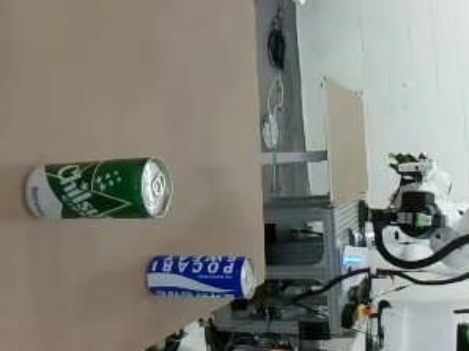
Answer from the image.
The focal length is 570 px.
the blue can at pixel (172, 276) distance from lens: 27.4 inches.
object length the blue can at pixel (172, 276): 5.4 inches.
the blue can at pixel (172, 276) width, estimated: 2.0 inches.
